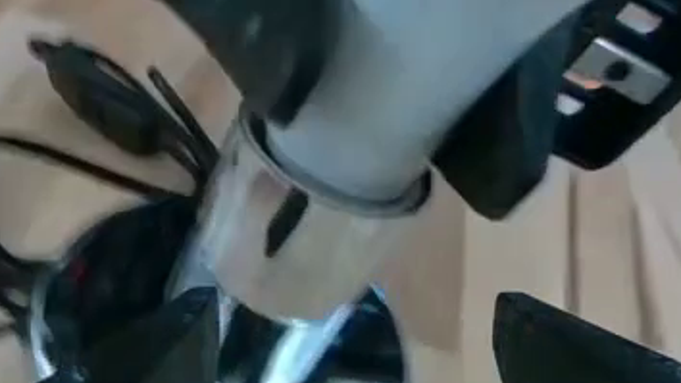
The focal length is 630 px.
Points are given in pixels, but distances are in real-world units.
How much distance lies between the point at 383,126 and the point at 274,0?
28 mm

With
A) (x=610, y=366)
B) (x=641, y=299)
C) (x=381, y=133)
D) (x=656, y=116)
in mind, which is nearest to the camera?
(x=610, y=366)

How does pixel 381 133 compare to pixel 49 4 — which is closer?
pixel 381 133

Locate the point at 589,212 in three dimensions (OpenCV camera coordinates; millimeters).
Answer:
(121, 11, 318)

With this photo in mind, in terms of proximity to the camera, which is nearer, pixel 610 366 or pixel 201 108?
pixel 610 366

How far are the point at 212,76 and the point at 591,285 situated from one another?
209mm

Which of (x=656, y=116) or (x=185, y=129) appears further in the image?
(x=185, y=129)

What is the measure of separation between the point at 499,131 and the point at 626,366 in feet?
0.125

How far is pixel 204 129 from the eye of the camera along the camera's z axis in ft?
0.968

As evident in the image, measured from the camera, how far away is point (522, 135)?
0.307 ft

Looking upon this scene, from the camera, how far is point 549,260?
28.7cm

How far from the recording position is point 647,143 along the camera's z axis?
37.1cm

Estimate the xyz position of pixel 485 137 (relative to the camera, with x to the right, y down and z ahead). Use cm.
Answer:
(2.2, -0.8, 10.1)

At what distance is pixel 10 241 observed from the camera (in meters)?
0.226

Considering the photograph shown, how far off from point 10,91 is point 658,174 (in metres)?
0.337

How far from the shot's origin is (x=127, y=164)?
26.8 centimetres

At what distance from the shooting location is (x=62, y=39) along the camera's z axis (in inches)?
12.45

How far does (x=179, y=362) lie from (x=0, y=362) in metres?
0.148

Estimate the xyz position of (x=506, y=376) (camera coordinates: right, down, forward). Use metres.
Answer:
(0.026, 0.029, 0.101)

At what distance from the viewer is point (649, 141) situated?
373 millimetres

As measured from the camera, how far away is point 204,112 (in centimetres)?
30.3

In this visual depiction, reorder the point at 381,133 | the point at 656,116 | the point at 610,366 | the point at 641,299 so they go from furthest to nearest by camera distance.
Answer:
the point at 641,299 → the point at 656,116 → the point at 381,133 → the point at 610,366
